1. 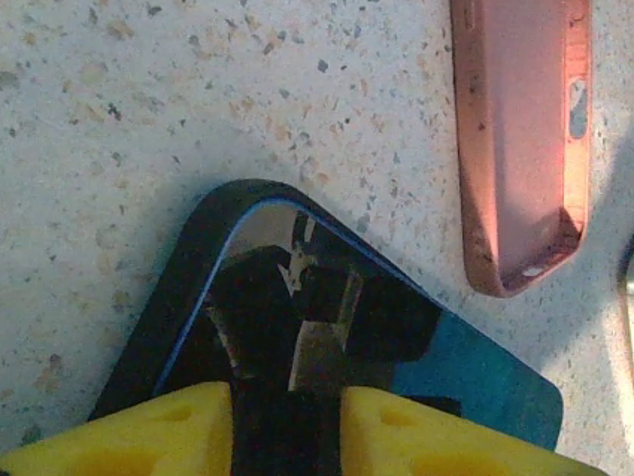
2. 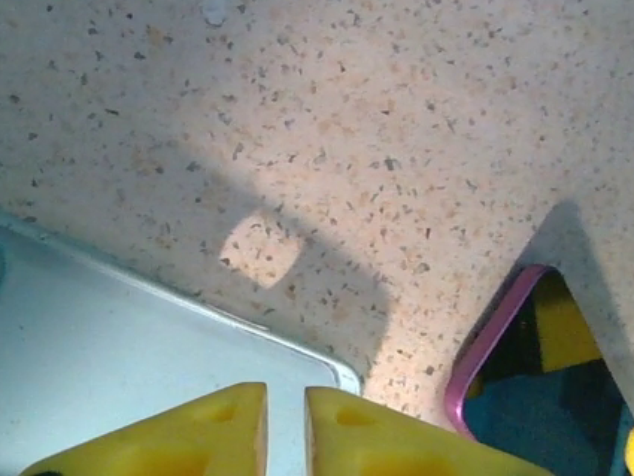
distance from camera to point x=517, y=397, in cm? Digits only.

22.5

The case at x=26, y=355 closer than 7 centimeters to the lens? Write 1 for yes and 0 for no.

0

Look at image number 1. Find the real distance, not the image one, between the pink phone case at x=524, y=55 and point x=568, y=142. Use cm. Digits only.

4.8

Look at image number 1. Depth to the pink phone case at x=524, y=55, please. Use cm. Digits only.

19.1

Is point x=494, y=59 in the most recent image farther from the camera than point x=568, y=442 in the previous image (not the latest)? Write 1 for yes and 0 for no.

0

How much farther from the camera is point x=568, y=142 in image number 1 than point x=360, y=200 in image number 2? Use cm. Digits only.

4.3

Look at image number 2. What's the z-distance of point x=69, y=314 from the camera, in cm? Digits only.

13.0

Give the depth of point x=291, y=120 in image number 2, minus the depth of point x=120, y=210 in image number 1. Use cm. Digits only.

6.7

